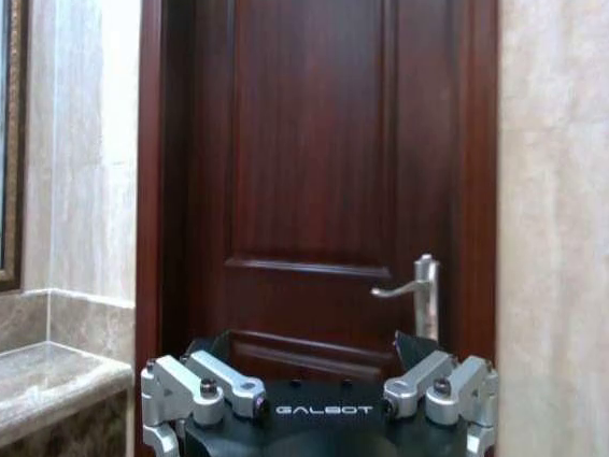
depth to the spot at (236, 328): 0.90 meters
which farther the spot at (565, 271) or the spot at (82, 72): The spot at (82, 72)
estimated depth of the spot at (513, 231): 0.57 meters
farther item, the spot at (473, 369) vs the spot at (550, 323): The spot at (550, 323)
